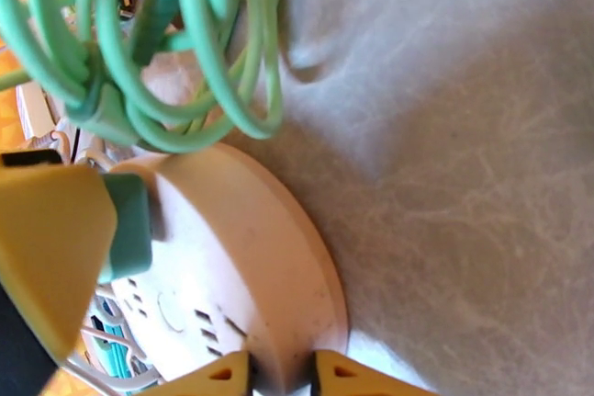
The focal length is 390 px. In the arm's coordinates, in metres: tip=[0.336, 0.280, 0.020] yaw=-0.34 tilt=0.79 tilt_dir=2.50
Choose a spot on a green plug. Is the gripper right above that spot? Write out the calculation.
Green plug: at (129, 228)
Spot straight below the gripper: (291, 351)
Error right in the image ~ -0.037 m
Error up in the image ~ 0.030 m
Image right, in the arm's axes = (cos(yaw), sin(yaw)) = (cos(-0.34), sin(-0.34)) = (0.943, -0.333)
Image up, in the arm's axes = (-sin(yaw), cos(yaw)) = (0.333, 0.943)
Move = error right * image right + error up * image up = -0.037 * (0.943, -0.333) + 0.030 * (0.333, 0.943) = (-0.025, 0.041) m
Target = tip + move = (0.336, 0.280) + (-0.025, 0.041) = (0.311, 0.321) m
Length of the move = sqrt((-0.025)**2 + 0.041**2) = 0.048 m
Lined up (within 0.02 m)? 0.048 >= 0.02, so no
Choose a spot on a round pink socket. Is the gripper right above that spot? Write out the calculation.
Round pink socket: at (253, 264)
Spot straight below the gripper: (291, 351)
Error right in the image ~ -0.006 m
Error up in the image ~ 0.026 m
Image right, in the arm's axes = (cos(yaw), sin(yaw)) = (cos(-0.34), sin(-0.34)) = (0.943, -0.333)
Image up, in the arm's axes = (-sin(yaw), cos(yaw)) = (0.333, 0.943)
Move = error right * image right + error up * image up = -0.006 * (0.943, -0.333) + 0.026 * (0.333, 0.943) = (0.003, 0.027) m
Target = tip + move = (0.336, 0.280) + (0.003, 0.027) = (0.339, 0.307) m
Length of the move = sqrt(0.003**2 + 0.027**2) = 0.027 m
Lined up (within 0.02 m)? 0.027 >= 0.02, so no
